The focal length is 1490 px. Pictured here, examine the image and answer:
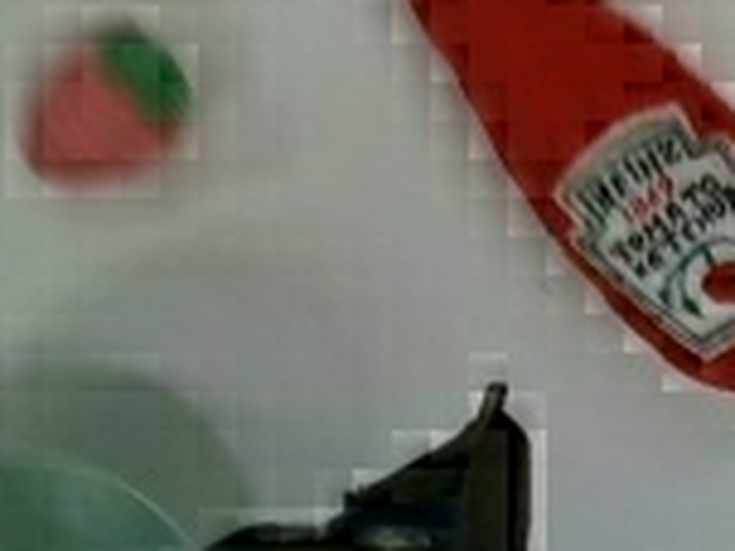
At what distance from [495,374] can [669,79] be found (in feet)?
0.370

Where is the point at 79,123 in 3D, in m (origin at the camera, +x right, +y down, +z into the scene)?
(-0.087, -0.047, 0.474)

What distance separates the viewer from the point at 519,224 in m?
0.488

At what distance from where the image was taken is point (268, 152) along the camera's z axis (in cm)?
50.1

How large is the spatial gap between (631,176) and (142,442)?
0.181 meters

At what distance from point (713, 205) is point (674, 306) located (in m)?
0.032

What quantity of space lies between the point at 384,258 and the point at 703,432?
0.118 m

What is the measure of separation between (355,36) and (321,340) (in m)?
0.101

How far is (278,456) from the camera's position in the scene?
1.612ft

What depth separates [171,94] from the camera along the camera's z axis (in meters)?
0.480

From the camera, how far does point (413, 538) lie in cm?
12.4

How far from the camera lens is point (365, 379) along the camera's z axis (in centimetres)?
49.0

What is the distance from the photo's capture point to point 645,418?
0.473m

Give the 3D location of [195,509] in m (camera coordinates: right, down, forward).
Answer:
(-0.053, 0.074, 0.494)

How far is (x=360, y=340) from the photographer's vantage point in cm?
49.2

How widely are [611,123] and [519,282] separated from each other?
7.2 centimetres

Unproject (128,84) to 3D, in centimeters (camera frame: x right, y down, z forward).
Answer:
(-7.3, -5.9, 47.2)

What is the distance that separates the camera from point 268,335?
19.51 inches
